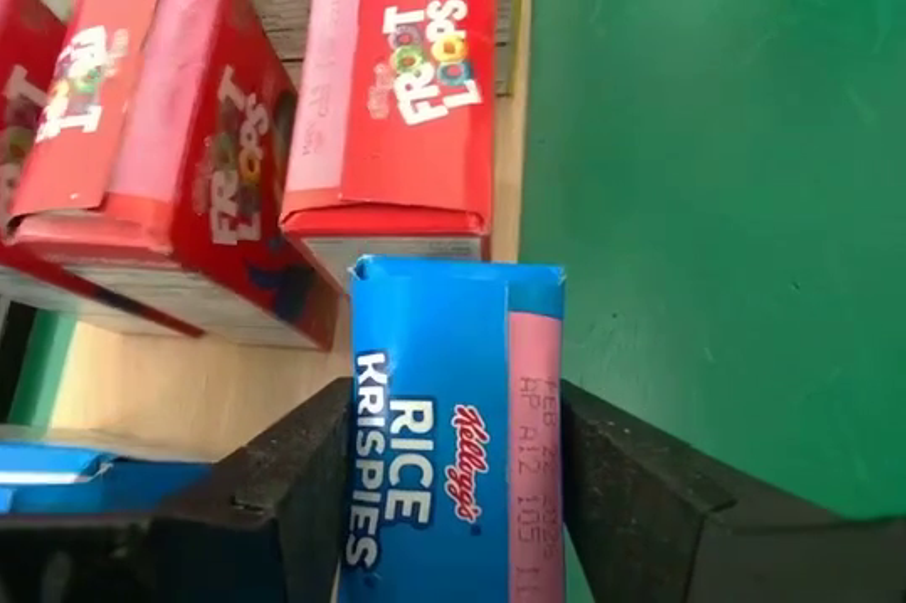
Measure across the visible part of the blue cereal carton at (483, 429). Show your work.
Actual size ≈ 3.4 cm
Opposite edges: (352, 429), (558, 429)
Apparent size = 558 − 352 = 206 px
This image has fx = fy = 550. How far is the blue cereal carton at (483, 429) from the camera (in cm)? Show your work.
Depth = focal length × actual size / apparent size = 550 × 3.4 / 206 = 9.1 cm
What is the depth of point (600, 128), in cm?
28.2
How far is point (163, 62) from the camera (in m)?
0.120
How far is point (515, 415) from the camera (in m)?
0.087
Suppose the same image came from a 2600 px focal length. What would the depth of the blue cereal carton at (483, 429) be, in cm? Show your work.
Depth = focal length × actual size / apparent size = 2600 × 3.4 / 206 = 42.9 cm
